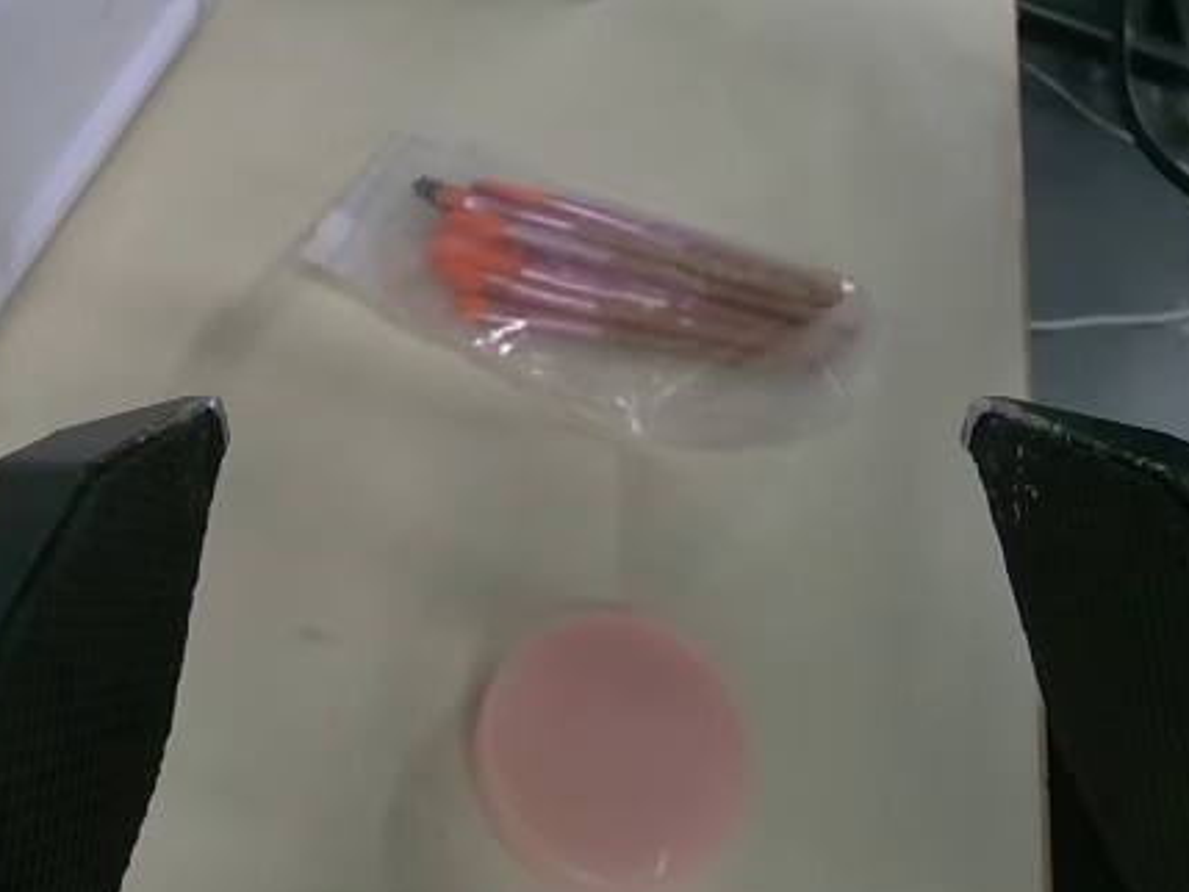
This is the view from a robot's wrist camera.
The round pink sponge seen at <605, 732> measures 0.054 m across.
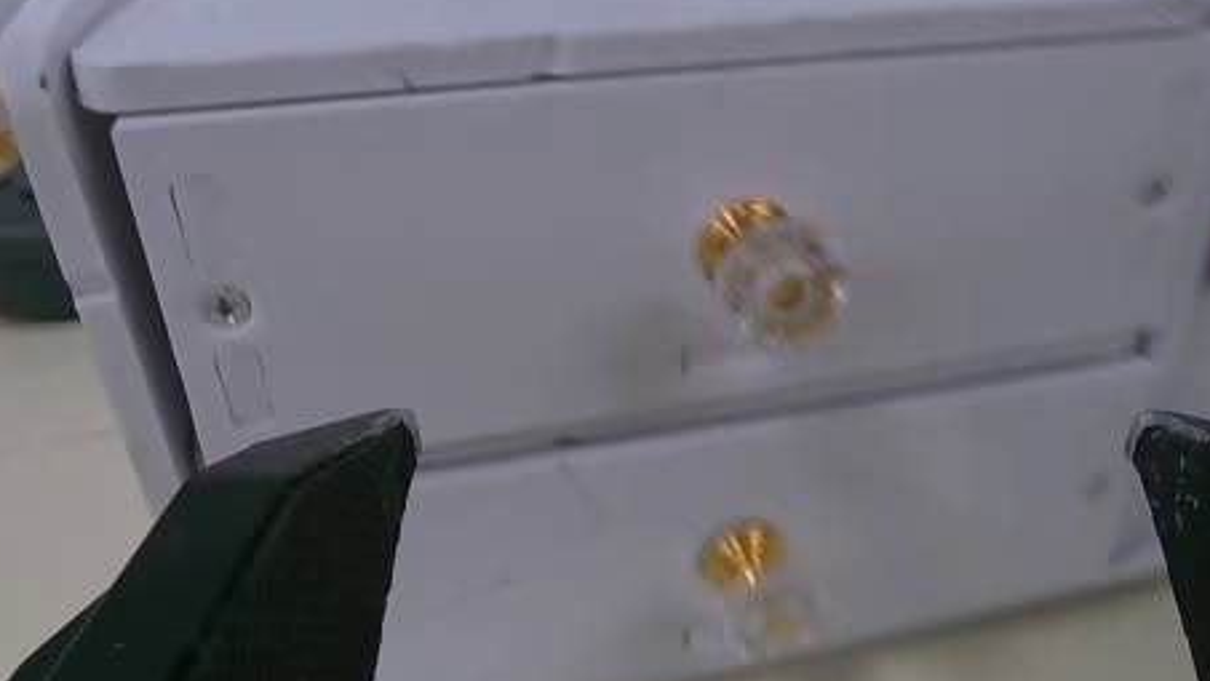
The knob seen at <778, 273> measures 0.017 m across.
